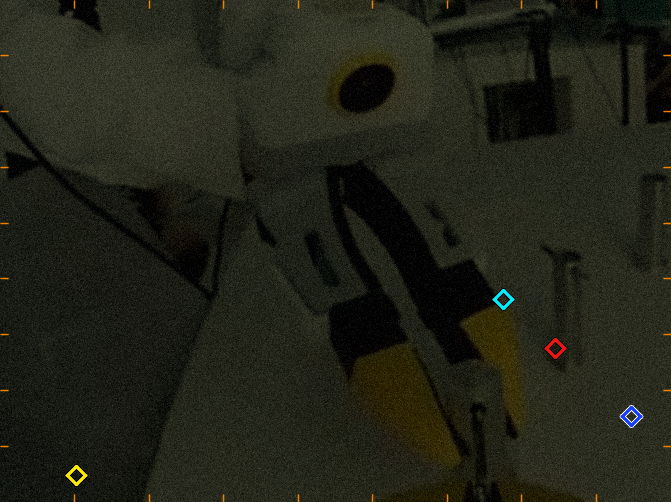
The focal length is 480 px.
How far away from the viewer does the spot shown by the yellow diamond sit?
~22.5 cm

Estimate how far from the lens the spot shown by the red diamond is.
~22.0 cm

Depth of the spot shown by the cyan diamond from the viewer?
~29.0 cm

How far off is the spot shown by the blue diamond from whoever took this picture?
~17.8 cm

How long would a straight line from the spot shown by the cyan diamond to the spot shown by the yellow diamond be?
~28.2 cm

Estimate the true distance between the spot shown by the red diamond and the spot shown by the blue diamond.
~5.4 cm

